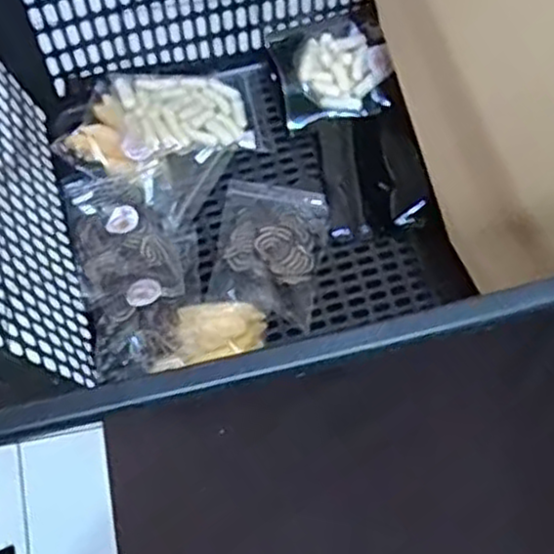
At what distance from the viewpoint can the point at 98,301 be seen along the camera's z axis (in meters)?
0.65

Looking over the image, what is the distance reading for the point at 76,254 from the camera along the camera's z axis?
67.7 centimetres

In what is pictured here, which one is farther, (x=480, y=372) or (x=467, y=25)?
(x=480, y=372)

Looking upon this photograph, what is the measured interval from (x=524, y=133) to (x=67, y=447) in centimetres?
111.7

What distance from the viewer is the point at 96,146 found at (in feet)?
2.29

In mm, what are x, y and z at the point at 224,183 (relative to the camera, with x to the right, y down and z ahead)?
(-49, -88, 714)

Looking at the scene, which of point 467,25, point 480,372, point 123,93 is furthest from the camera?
point 123,93

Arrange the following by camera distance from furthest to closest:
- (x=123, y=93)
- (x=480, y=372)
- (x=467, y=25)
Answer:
1. (x=123, y=93)
2. (x=480, y=372)
3. (x=467, y=25)

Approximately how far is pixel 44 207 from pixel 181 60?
8.45 inches

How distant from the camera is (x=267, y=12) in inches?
28.47

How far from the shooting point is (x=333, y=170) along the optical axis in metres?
0.72

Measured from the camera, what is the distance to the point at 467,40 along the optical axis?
59.1 cm

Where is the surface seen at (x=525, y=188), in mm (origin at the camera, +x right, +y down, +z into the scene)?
(184, -66, 569)

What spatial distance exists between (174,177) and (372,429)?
289mm

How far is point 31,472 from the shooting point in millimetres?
1411

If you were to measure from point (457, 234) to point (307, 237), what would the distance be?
137 millimetres

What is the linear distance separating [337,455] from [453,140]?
0.914 feet

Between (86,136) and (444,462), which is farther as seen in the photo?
(86,136)

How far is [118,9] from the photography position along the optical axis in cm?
67.1

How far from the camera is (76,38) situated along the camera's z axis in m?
0.68

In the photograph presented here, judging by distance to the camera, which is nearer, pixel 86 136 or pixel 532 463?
pixel 532 463

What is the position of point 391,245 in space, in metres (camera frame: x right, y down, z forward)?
(0.106, -0.029, 0.709)

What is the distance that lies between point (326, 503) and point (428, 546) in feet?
0.30
